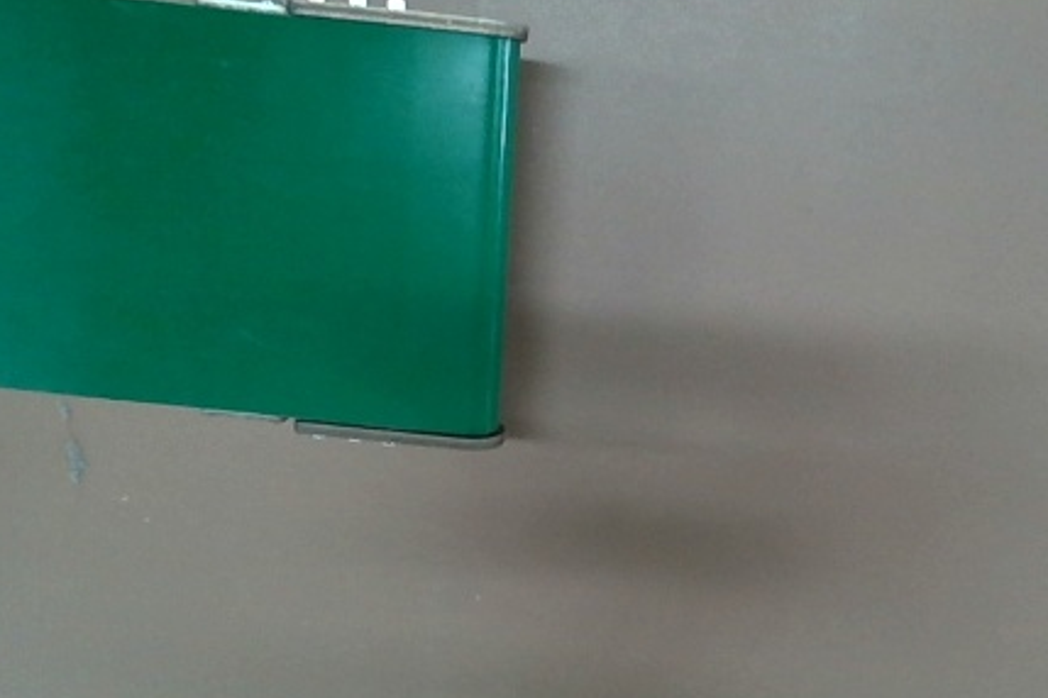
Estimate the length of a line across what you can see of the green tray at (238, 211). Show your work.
Physical size ≈ 14.7 cm
Edges: (163, 401), (192, 7)
Apparent size = √((192 - 163)² + (401 - 7)²) = 395 px
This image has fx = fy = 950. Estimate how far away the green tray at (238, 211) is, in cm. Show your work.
Distance = focal length × physical size / apparent size = 950 × 14.7 / 395 = 35.4 cm
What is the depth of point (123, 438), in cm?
45.4
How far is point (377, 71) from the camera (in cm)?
33.4
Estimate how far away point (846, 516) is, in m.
0.461
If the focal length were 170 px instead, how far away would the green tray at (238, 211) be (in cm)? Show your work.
Distance = focal length × physical size / apparent size = 170 × 14.7 / 395 = 6.3 cm
